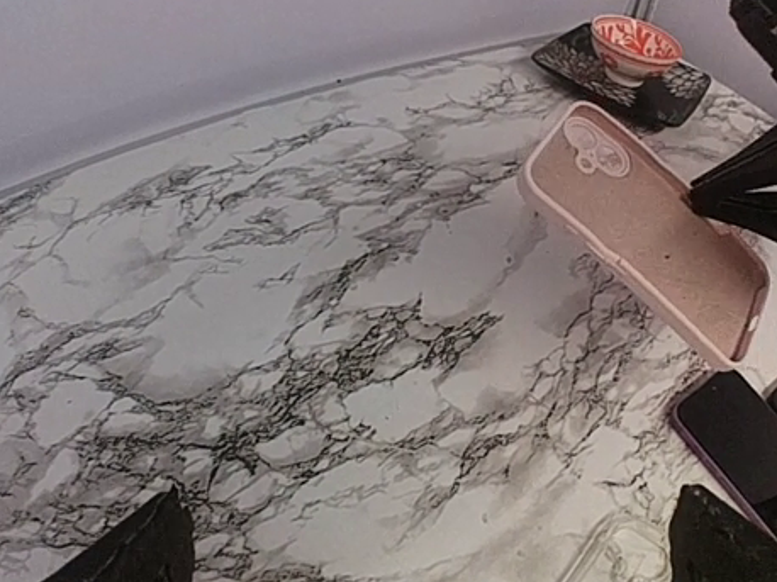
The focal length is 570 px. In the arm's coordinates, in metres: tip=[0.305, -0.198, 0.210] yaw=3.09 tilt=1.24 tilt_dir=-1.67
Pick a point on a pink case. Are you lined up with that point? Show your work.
Pink case: at (592, 179)
Where the gripper would land if lowered vertically: below the picture
Offset right in the picture ≈ 0.090 m
Offset up in the picture ≈ 0.188 m
Picture right, in the arm's axes = (cos(yaw), sin(yaw)) = (cos(3.09), sin(3.09)) = (-0.999, 0.052)
Picture up, in the arm's axes = (-sin(yaw), cos(yaw)) = (-0.052, -0.999)
Move = offset right * picture right + offset up * picture up = 0.090 * (-0.999, 0.052) + 0.188 * (-0.052, -0.999) = (-0.100, -0.183) m
Goal = tip + move = (0.305, -0.198) + (-0.100, -0.183) = (0.205, -0.381) m
Length of the move = sqrt((-0.100)^2 + (-0.183)^2) = 0.209 m
Lined up (within 0.02 m)? 0.209 >= 0.02, so no
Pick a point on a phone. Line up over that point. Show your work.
Phone: at (740, 438)
Where the gripper would land if lowered vertically: below the picture
Offset right in the picture ≈ 0.229 m
Offset up in the picture ≈ 0.108 m
Picture right, in the arm's axes = (cos(yaw), sin(yaw)) = (cos(3.09), sin(3.09)) = (-0.999, 0.052)
Picture up, in the arm's axes = (-sin(yaw), cos(yaw)) = (-0.052, -0.999)
Move = offset right * picture right + offset up * picture up = 0.229 * (-0.999, 0.052) + 0.108 * (-0.052, -0.999) = (-0.234, -0.096) m
Goal = tip + move = (0.305, -0.198) + (-0.234, -0.096) = (0.071, -0.294) m
Length of the move = sqrt((-0.234)^2 + (-0.096)^2) = 0.253 m
Lined up to begin with (within 0.02 m)? 0.253 >= 0.02, so no
